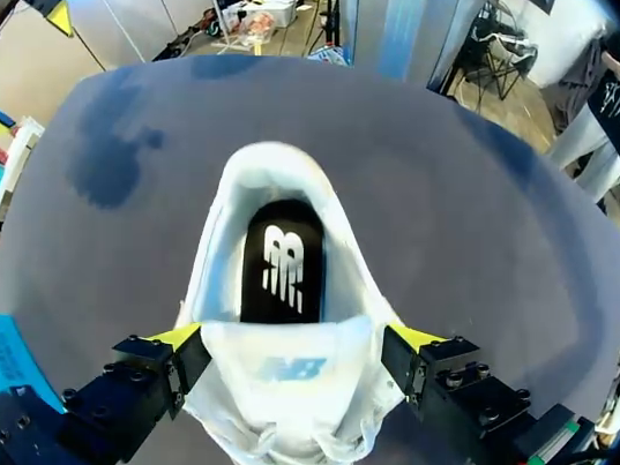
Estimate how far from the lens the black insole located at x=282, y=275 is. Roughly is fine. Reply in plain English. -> About 6 in from the camera.
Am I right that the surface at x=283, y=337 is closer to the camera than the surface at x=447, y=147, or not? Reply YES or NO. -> YES.
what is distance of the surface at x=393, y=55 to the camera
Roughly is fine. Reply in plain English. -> Its depth is about 18 in.
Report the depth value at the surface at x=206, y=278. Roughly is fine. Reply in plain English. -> Maybe 5 in.
